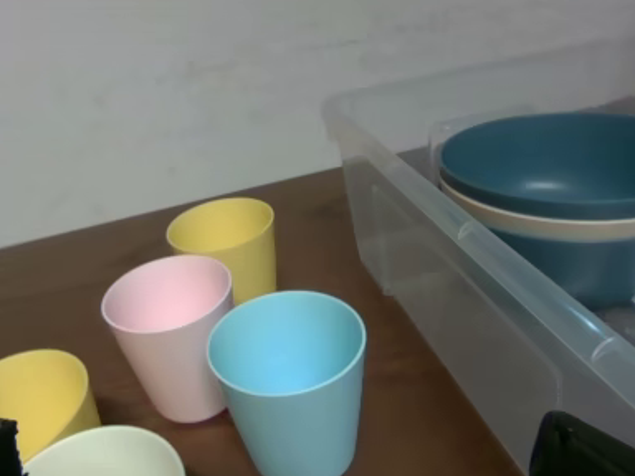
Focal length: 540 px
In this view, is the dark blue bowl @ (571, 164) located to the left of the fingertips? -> No.
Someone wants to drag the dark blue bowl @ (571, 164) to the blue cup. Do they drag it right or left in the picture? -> Left.
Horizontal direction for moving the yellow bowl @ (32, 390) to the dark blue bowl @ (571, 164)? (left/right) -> Right.
